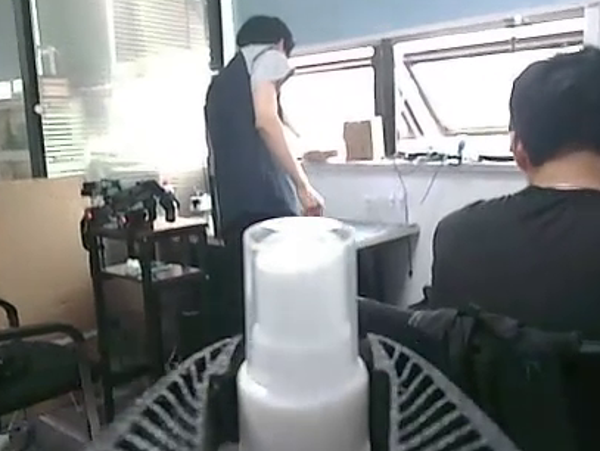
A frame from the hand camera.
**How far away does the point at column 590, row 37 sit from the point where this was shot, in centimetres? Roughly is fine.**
218 centimetres

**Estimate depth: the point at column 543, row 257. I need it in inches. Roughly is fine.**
35 inches

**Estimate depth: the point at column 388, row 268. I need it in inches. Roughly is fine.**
108 inches

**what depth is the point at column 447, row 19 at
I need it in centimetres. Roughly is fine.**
252 centimetres

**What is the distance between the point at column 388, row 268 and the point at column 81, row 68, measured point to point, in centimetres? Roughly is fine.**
163 centimetres

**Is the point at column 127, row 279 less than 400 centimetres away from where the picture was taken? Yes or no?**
yes

